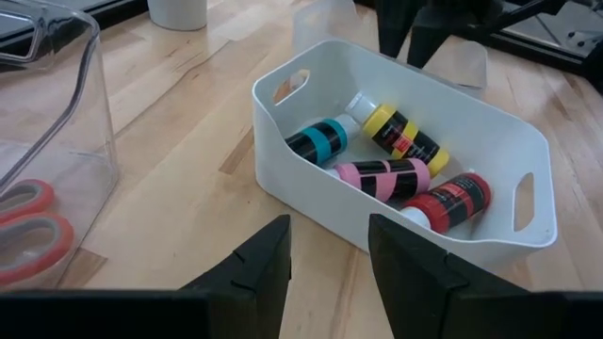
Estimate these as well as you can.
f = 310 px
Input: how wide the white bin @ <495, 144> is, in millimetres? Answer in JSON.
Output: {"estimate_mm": 190}
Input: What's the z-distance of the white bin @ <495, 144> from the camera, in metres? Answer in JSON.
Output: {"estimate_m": 0.250}
